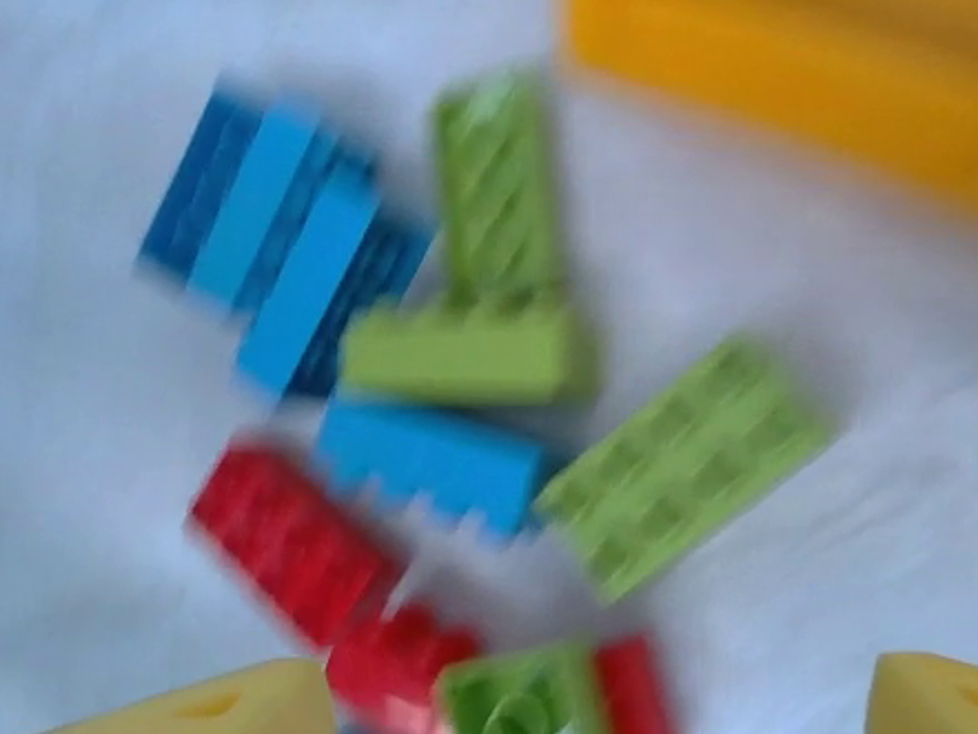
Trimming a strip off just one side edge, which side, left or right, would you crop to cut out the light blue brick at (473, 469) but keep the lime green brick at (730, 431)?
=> left
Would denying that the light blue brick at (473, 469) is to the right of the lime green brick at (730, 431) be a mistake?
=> no
